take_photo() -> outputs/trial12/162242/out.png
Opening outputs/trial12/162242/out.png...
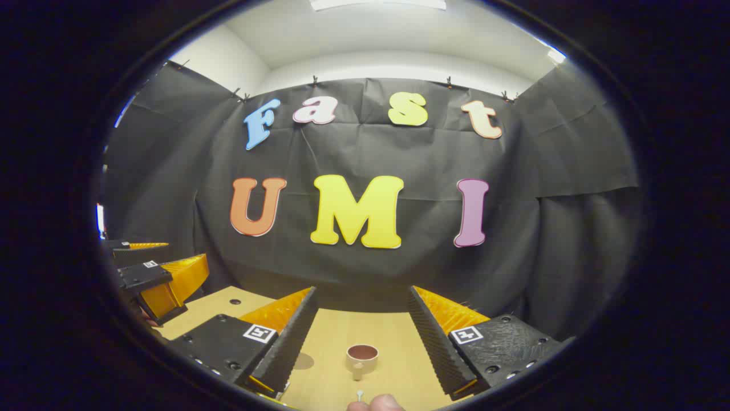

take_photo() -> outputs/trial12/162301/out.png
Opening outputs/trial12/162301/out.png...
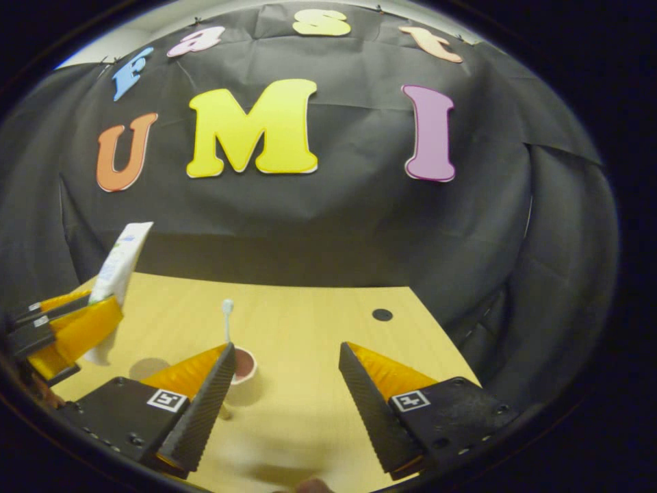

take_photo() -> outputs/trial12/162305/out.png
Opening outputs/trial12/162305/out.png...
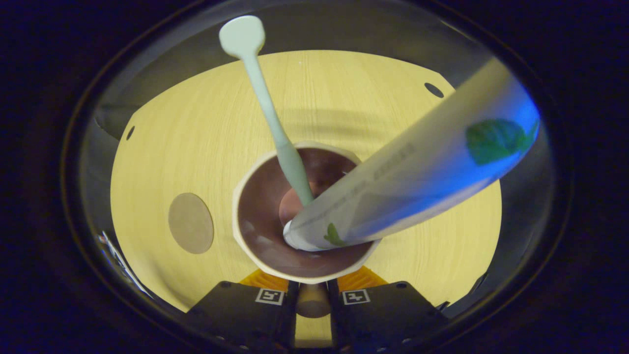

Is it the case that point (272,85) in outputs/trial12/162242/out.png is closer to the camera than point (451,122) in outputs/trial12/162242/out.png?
no
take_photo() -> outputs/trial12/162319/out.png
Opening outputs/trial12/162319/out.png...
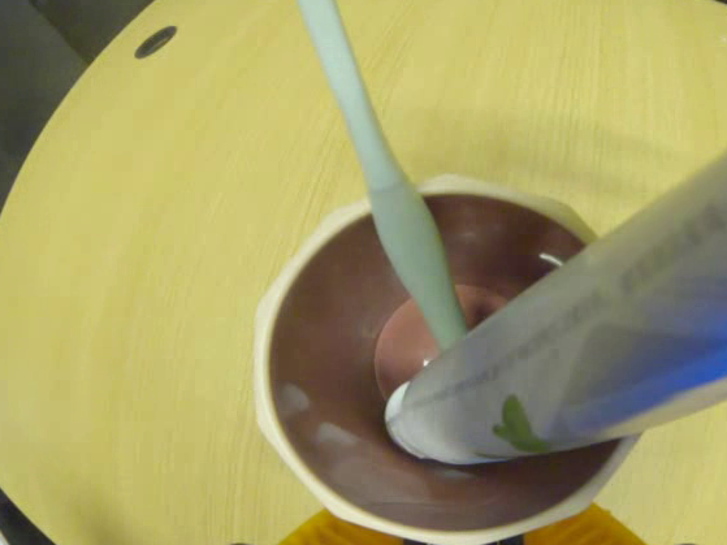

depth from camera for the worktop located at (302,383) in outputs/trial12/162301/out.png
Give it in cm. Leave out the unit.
29.9
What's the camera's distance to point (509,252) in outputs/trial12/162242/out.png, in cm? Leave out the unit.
62.5
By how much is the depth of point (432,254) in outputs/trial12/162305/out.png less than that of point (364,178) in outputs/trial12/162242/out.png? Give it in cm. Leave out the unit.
57.0
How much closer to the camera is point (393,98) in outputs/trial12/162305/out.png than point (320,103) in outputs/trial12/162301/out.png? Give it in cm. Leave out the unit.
23.3
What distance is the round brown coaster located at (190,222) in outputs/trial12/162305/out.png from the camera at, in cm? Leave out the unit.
15.3
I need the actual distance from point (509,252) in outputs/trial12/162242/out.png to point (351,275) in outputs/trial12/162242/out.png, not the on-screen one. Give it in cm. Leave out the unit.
72.2
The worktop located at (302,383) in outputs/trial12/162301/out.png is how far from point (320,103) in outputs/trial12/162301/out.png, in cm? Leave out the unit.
67.8
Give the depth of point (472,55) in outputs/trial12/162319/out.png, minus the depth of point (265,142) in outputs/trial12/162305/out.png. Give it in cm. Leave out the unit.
4.7
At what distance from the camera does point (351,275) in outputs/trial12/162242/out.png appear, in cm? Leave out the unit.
66.6
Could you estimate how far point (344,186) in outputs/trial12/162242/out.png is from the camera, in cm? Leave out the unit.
72.5
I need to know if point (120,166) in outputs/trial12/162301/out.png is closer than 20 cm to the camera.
no
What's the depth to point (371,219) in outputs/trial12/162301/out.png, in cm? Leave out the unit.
53.6
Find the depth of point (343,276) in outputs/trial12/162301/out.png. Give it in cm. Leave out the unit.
61.4
